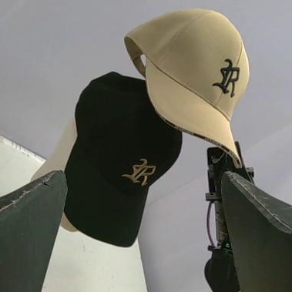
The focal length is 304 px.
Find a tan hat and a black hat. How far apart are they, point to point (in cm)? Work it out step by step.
Tan hat: at (198, 64), depth ≈ 38.1 cm
Black hat: at (121, 165), depth ≈ 42.1 cm
Difference in the image plane ≈ 16.4 cm
Depth difference = 42.1 − 38.1 = 4.0 cm
Total distance = √(difference in the image plane² + depth difference²) = √(16.4² + 4.0²) = 16.9 cm
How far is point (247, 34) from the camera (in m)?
0.76
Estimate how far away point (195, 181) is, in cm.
115.2
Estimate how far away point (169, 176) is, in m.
1.13
